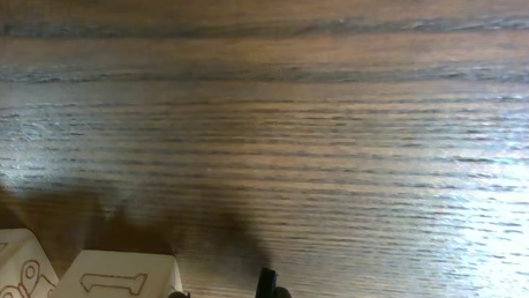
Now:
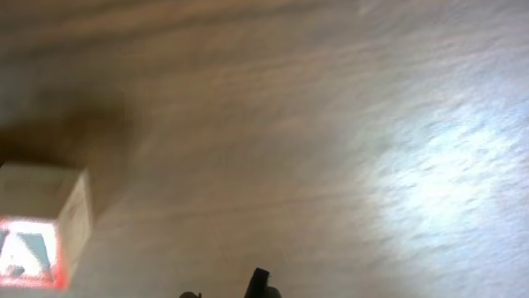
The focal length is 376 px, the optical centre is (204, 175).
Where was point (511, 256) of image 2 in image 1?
out of view
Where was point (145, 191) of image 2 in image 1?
[239, 294]
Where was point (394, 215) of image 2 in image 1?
out of view
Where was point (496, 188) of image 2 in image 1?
out of view
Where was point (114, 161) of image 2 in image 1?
[209, 253]
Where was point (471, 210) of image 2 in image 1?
out of view
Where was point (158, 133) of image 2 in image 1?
[278, 233]
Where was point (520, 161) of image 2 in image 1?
out of view
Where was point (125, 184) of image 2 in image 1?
[214, 281]
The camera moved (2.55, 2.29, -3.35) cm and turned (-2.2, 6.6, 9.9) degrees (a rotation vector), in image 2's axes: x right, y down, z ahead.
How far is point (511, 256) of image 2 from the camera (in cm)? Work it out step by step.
Match in image 1: out of view, so can't triangulate
Depth ≈ 15.5 cm
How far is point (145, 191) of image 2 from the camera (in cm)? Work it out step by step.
Match in image 1: (239, 294)
Lens distortion: small
Without the rotation = (239, 294) rotated by (2.2, -6.6, -9.9) degrees = (214, 274)
Parallax in y = 274 - 191 = 83 px
Pixels from centre = 274 - 175 = 99 px
Depth = (focal length · move down - pixels from centre · move ahead) / parallax = (376 · 2.29 - 99 · (-3.35)) / 83 = (861.04 - (-331.65)) / 83 = 1192.69 / 83 = 14.4 cm
